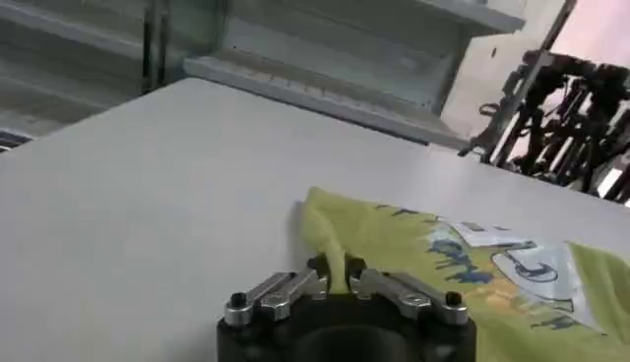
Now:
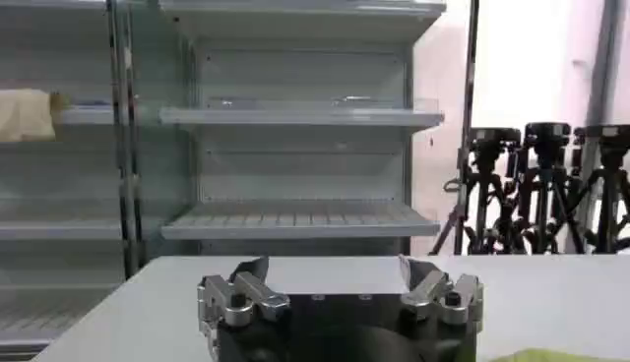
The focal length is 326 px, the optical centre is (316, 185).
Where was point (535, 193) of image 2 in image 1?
[570, 140]
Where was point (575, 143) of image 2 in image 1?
out of view
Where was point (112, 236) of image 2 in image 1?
[132, 52]
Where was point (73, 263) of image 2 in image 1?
[80, 75]
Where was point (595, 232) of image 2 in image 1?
[602, 195]
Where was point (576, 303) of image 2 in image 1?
[609, 236]
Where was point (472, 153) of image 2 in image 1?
[521, 82]
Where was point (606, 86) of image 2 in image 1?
out of view
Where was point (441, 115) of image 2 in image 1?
[522, 21]
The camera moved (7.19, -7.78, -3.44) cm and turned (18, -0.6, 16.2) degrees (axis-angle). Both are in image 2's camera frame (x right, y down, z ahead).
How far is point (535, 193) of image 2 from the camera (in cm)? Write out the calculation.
Match in image 1: (570, 140)
Lens distortion: small
Corrected for the turn = (570, 140) rotated by (-18, 0.6, -16.2) degrees = (560, 173)
Parallax in x = 560 − 535 = 25 px
Pixels from centre = 560 − 316 = 244 px
Depth = (focal length × move right − pixels from centre × move ahead) / parallax = (326 × 7.19 − 244 × (-3.44)) / 25 = (2343.94 − (-839.36)) / 25 = 3183.3 / 25 = 127.3 cm
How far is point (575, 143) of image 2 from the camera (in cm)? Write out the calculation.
Match in image 1: out of view, so can't triangulate
Depth ≈ 142.2 cm
